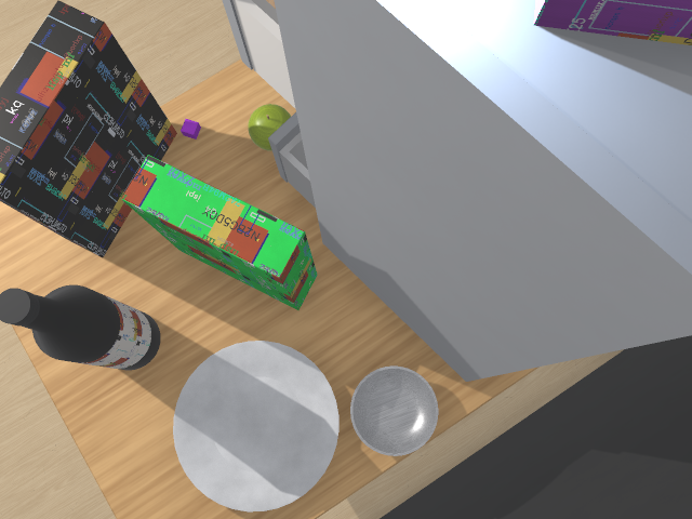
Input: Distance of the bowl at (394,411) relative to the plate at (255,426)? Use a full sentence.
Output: From the plate at (255,426) to the bowl at (394,411) it is 17.1 centimetres.
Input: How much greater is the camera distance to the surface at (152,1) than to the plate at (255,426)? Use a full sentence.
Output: From the viewpoint, the surface at (152,1) is farther than the plate at (255,426) by approximately 85.6 centimetres.
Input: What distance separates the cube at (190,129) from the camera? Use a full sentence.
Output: The camera is separated from the cube at (190,129) by 89.1 centimetres.
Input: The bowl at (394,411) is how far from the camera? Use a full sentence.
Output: The photo places the bowl at (394,411) at a depth of 82.4 centimetres.
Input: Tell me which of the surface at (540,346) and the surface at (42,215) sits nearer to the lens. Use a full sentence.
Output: In the depth comparison of the surface at (540,346) and the surface at (42,215), the closer one is the surface at (540,346).
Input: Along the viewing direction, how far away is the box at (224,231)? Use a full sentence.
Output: The estimated depth of the box at (224,231) from the camera is 64.8 centimetres.
